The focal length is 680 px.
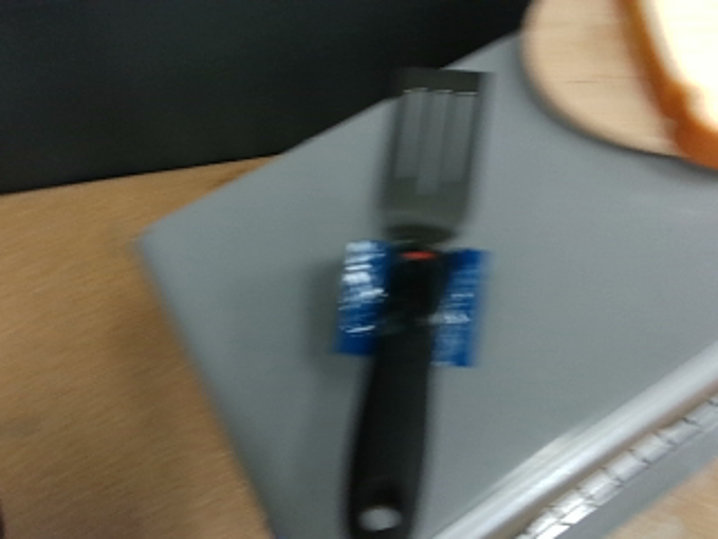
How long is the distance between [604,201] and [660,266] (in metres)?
0.04

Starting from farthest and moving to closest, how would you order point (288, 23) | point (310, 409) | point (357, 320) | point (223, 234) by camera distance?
point (288, 23) > point (223, 234) > point (310, 409) > point (357, 320)

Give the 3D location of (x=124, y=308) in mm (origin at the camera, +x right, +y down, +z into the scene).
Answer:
(-196, 32, 550)

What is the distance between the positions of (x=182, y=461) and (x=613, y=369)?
34.3 centimetres

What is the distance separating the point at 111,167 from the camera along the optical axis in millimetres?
580

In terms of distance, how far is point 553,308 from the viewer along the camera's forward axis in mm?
287

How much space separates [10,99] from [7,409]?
0.23 meters

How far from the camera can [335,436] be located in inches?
10.57

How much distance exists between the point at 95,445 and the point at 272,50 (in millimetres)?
317

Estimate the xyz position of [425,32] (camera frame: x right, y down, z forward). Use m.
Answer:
(0.040, -0.174, 0.510)

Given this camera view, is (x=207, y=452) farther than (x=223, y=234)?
Yes

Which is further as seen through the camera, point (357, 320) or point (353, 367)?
point (353, 367)

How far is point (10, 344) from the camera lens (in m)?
0.54

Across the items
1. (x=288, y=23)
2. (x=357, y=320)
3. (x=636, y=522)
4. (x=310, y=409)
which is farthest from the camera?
(x=288, y=23)

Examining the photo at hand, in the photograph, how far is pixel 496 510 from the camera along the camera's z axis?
0.26 m

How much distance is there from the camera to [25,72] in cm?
47.1

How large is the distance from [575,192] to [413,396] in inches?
5.52

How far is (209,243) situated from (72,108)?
281 millimetres

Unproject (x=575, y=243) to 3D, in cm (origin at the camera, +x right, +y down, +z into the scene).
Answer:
(8.8, -1.1, 29.7)

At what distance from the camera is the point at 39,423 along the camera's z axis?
51.5 centimetres

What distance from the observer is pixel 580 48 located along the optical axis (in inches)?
12.42

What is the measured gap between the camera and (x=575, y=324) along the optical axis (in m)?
0.28
